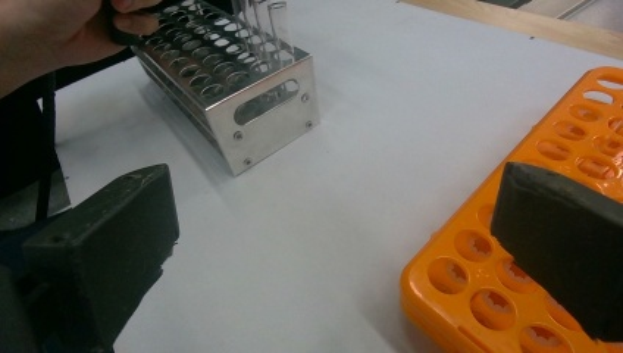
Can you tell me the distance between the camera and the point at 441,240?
0.548 feet

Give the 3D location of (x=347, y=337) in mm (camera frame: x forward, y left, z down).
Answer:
(188, -21, 95)

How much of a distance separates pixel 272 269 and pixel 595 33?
47.6 centimetres

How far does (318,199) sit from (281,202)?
0.030 m

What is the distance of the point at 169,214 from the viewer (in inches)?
3.11

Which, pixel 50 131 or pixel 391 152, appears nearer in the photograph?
pixel 391 152

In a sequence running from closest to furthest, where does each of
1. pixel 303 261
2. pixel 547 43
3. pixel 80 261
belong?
pixel 80 261
pixel 303 261
pixel 547 43

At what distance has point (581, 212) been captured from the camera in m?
0.061

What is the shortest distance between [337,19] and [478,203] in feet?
1.258

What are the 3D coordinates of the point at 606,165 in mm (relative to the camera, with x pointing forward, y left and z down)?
(183, -170, -6)

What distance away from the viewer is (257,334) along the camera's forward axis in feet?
0.644

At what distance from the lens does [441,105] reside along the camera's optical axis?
12.27 inches

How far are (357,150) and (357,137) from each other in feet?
0.058

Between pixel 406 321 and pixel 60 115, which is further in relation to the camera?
pixel 60 115

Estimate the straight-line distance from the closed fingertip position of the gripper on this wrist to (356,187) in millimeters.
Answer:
150

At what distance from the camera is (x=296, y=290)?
0.693 feet

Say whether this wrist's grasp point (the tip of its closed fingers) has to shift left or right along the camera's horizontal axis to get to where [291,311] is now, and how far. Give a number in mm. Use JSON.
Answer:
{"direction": "left", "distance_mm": 21}

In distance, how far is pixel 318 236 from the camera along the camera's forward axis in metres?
0.236

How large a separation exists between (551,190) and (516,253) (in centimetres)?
1.9

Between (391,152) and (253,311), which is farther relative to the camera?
(391,152)

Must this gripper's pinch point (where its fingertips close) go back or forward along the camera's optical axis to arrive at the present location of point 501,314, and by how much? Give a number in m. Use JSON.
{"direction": "forward", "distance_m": 0.029}

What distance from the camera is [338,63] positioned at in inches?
15.27

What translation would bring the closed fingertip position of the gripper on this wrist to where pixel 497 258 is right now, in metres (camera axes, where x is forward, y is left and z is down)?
(0.044, -0.083, 0.034)

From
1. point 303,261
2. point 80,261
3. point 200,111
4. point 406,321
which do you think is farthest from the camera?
point 200,111

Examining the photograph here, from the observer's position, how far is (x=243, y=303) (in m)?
0.210

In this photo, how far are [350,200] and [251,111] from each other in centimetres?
11.0

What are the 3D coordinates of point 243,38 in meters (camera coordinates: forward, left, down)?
(0.300, 0.064, -0.129)
